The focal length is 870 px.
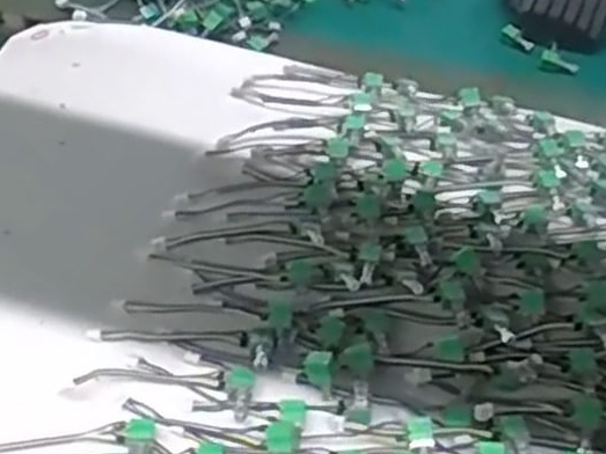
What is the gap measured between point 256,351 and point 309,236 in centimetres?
8.5

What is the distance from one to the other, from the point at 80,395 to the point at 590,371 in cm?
25.7

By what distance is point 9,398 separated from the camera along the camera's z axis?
418mm

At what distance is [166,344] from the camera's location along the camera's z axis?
44.6cm

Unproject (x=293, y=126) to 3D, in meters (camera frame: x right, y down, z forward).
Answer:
(-0.006, -0.065, 0.561)

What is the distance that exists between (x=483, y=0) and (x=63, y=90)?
0.376 metres

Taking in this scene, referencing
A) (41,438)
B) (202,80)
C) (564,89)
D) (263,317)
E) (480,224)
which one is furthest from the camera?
(564,89)

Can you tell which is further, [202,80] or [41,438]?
[202,80]

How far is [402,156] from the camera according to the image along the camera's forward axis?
1.761 ft

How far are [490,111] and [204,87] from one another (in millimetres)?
197

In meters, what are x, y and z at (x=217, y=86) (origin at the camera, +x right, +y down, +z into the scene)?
(-0.059, -0.096, 0.590)

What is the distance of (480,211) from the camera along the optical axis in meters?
0.518

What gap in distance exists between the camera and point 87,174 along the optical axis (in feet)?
1.708

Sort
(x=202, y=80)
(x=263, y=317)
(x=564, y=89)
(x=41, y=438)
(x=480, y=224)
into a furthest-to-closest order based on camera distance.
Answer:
(x=564, y=89) → (x=202, y=80) → (x=480, y=224) → (x=263, y=317) → (x=41, y=438)

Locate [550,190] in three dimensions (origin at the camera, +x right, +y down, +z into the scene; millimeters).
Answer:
(152, -22, 530)

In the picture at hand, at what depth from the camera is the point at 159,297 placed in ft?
1.510

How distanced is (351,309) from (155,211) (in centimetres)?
12.8

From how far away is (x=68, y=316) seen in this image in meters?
0.452

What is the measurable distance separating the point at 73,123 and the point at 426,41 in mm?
324

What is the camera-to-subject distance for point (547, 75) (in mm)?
674

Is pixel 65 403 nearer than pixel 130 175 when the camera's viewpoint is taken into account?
Yes

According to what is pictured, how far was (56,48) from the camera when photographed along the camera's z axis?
615mm

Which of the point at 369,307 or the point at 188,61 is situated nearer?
the point at 369,307
